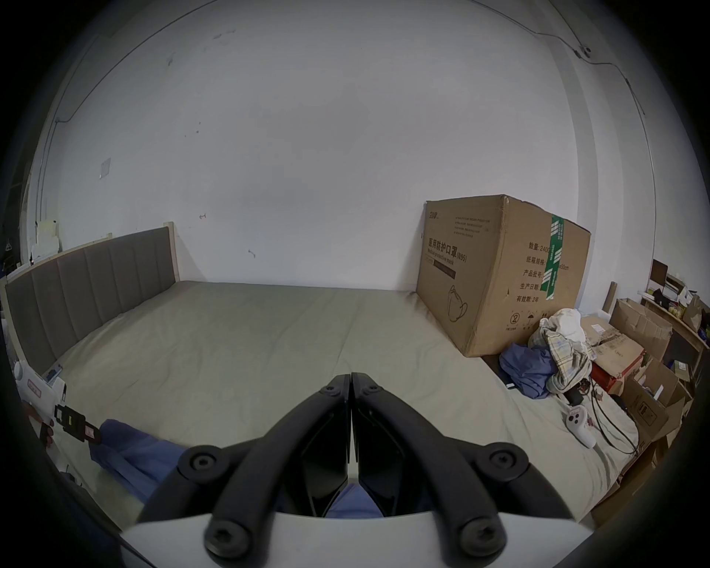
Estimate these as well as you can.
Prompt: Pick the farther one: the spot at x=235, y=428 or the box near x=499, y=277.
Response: box near x=499, y=277

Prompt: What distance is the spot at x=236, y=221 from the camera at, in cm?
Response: 101.1

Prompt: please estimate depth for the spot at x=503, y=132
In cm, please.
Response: 84.8

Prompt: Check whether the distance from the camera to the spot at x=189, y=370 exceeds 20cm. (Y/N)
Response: Y

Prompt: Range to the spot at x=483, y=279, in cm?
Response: 53.8

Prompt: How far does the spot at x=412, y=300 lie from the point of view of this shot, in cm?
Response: 101.2

